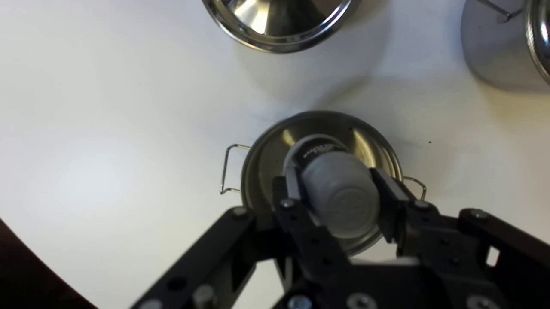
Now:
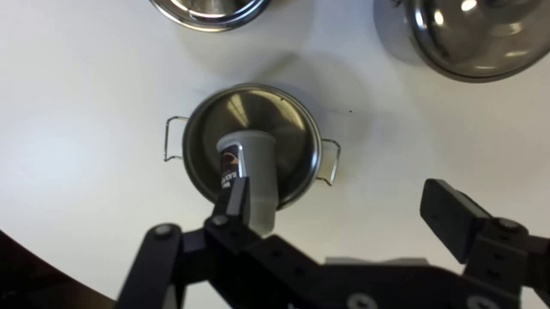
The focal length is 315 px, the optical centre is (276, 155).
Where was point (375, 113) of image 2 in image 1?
[458, 145]
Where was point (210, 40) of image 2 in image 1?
[274, 62]
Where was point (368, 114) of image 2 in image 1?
[449, 147]
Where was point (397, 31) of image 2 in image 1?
[502, 50]
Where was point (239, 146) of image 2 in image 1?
moved
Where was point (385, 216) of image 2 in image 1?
hidden
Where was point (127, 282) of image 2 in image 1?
on the gripper
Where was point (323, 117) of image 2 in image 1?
[395, 149]
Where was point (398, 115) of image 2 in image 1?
[485, 148]
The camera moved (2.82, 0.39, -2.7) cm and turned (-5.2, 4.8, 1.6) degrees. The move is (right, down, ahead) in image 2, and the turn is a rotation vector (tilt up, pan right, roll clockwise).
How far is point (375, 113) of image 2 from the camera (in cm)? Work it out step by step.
Same point in image 1: (458, 145)
Lens distortion: small
Corrected for the turn = (458, 145) rotated by (5.2, -4.8, -1.6) degrees = (425, 113)
Shift in x = 425 - 375 = 50 px
Pixels from centre = 425 - 276 = 149 px
Depth = (focal length · move right - pixels from centre · move ahead) / shift = (315 · 2.82 - 149 · (-2.7)) / 50 = (888.3 - (-402.3)) / 50 = 1290.6 / 50 = 25.8 cm
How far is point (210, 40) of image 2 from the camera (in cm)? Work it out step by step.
Same point in image 1: (274, 62)
Lens distortion: small
Corrected for the turn = (274, 62) rotated by (5.2, -4.8, -1.6) degrees = (244, 30)
Shift in x = 244 - 210 = 34 px
Pixels from centre = 244 - 276 = -32 px
Depth = (focal length · move right - pixels from centre · move ahead) / shift = (315 · 2.82 - (-32) · (-2.7)) / 34 = (888.3 - 86.4) / 34 = 801.9 / 34 = 23.6 cm
